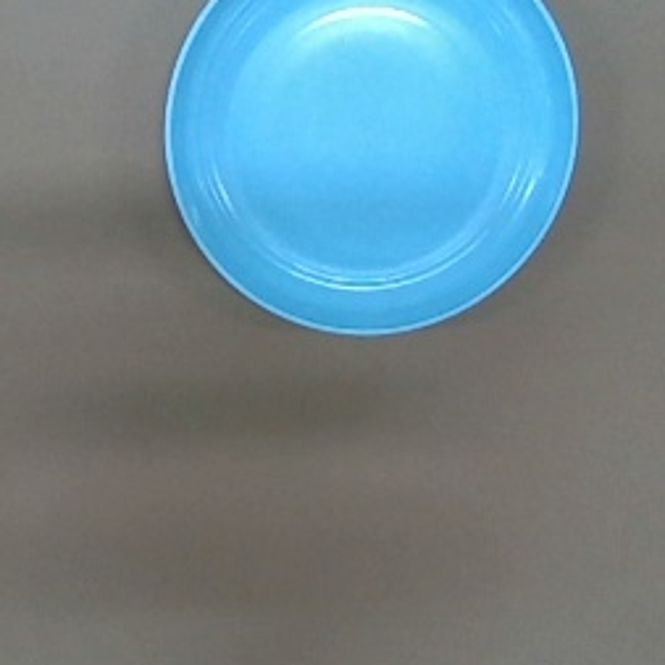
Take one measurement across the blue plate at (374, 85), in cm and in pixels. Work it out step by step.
True size ~ 19.5 cm
Edge pixels: (166, 126), (576, 126)
Size in pixels = 576 - 166 = 410 px
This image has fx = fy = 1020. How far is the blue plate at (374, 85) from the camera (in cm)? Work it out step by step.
Depth = focal length * true size / size in pixels = 1020 * 19.5 / 410 = 48.5 cm
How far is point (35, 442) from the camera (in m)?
0.56
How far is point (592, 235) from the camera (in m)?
0.53
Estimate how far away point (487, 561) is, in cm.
59.2
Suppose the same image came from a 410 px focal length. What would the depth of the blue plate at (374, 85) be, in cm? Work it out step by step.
Depth = focal length * true size / size in pixels = 410 * 19.5 / 410 = 19.5 cm
